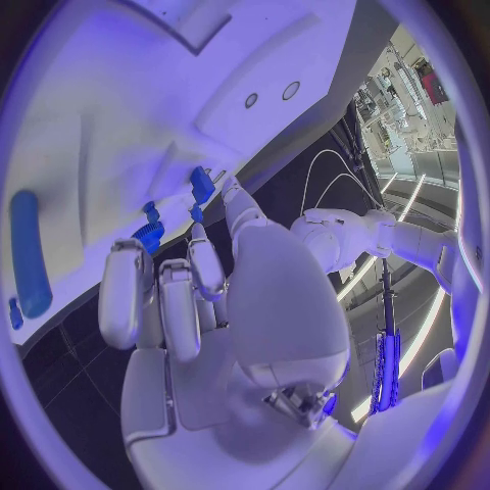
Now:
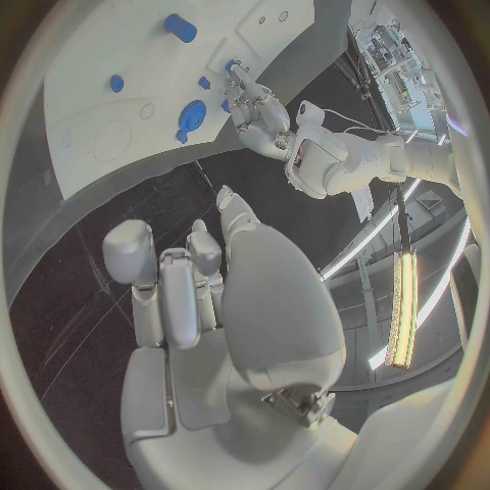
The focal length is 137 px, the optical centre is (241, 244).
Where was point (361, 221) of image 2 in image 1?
[344, 281]
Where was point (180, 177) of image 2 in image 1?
hidden
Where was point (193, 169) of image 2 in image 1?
hidden
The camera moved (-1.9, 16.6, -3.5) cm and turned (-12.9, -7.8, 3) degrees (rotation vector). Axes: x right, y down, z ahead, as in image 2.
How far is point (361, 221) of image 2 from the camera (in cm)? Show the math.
Same point in image 1: (344, 281)
Lens distortion: too large to triangulate
Depth by eye ≈ 94.1 cm
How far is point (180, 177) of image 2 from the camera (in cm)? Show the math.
Same point in image 1: hidden, so can't triangulate
Depth by eye ≈ 77.3 cm
